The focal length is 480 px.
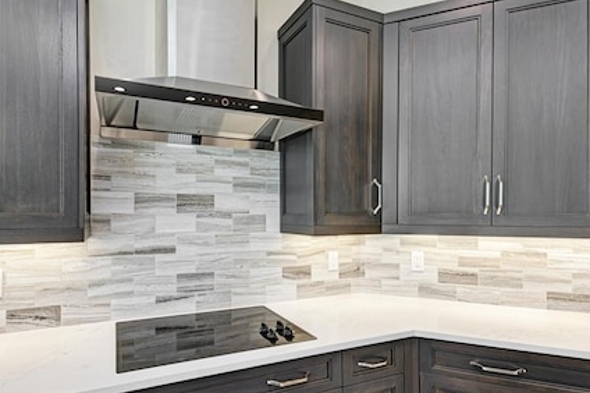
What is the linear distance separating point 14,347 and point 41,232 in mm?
467

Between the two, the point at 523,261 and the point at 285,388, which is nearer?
the point at 285,388

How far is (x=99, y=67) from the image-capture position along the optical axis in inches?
82.0

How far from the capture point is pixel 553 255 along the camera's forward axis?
2.52 metres

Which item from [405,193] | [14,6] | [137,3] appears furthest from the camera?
[405,193]

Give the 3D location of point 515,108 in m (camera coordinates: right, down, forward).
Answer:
(1.01, -0.40, 2.34)

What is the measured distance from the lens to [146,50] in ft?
7.22

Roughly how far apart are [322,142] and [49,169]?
1.27m

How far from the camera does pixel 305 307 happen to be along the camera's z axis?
2530 millimetres

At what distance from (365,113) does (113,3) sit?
4.36ft

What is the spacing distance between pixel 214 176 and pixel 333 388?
115 cm

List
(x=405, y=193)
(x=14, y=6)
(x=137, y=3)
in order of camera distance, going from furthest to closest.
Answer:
(x=405, y=193) → (x=137, y=3) → (x=14, y=6)

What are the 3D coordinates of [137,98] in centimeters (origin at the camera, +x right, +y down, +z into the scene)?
(-58, -36, 171)

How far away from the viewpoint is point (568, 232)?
2.22m

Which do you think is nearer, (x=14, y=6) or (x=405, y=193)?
(x=14, y=6)

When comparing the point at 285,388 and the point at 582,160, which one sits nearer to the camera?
the point at 285,388

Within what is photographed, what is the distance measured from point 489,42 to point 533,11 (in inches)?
8.2

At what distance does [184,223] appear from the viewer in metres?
2.30

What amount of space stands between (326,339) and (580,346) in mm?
925

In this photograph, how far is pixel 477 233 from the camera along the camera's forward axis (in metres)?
2.40

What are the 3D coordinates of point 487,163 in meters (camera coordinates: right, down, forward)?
(0.91, -0.15, 2.39)

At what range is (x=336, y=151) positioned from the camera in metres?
2.44

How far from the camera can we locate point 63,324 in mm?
1944
